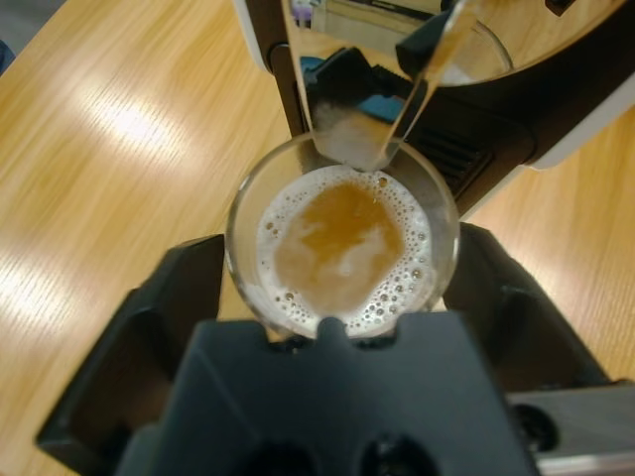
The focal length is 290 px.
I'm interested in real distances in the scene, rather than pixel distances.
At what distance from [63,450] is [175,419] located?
2.8 centimetres

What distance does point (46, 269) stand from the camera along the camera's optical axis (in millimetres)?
207

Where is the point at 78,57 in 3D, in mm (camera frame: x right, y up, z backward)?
(-217, 177, -252)

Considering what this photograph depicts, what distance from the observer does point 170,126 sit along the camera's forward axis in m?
0.230

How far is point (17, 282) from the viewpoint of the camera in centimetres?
20.5

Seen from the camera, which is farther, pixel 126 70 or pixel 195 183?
pixel 126 70

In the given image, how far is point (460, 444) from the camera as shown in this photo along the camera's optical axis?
0.128ft

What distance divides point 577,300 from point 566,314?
0.042ft

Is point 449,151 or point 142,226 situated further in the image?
point 142,226

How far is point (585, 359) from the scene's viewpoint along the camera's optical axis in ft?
0.198

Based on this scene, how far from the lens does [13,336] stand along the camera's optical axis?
196mm

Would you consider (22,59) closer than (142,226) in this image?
No

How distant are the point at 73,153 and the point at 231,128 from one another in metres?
0.127

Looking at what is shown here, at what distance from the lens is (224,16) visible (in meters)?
0.256

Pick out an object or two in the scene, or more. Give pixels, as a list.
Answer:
- spout [383, 88]
- coffee [343, 238]

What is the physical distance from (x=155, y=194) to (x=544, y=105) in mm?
231

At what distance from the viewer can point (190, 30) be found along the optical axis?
253 millimetres

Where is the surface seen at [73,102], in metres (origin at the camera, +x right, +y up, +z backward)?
(-0.209, 0.129, -0.240)
